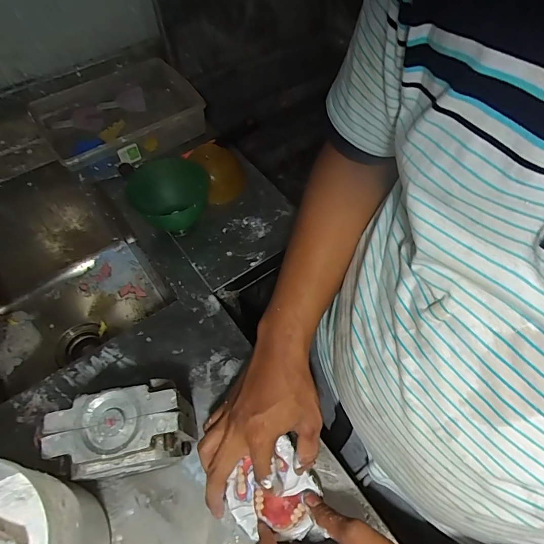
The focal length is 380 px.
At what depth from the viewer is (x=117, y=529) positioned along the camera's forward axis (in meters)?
0.412

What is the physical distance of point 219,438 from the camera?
381 millimetres

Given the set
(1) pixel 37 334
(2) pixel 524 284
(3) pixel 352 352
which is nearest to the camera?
(2) pixel 524 284

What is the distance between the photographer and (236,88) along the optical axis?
2.781 feet

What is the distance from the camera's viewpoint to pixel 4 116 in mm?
662

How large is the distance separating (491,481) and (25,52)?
92.4cm

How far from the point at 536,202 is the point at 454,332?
99mm

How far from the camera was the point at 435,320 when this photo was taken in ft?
0.885

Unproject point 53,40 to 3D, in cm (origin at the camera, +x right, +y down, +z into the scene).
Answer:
(-39.3, -41.6, 69.2)

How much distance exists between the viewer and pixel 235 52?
817 millimetres

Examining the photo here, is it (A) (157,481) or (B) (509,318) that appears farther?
(A) (157,481)

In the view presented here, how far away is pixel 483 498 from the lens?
0.276 metres

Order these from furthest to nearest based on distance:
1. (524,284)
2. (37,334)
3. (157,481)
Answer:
(37,334) > (157,481) > (524,284)

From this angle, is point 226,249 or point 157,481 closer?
point 157,481

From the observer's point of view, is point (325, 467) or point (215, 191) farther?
point (215, 191)

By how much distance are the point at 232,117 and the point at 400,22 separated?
0.639 m

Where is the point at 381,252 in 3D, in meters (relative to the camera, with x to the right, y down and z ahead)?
(0.102, -0.018, 0.359)

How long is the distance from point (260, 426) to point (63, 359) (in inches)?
24.41

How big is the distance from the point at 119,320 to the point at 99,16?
1.903 ft

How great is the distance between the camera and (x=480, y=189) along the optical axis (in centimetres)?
21.7

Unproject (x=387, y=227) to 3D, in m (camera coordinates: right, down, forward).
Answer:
(0.109, -0.042, 0.363)

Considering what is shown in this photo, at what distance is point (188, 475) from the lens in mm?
440

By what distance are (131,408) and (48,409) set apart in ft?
0.571
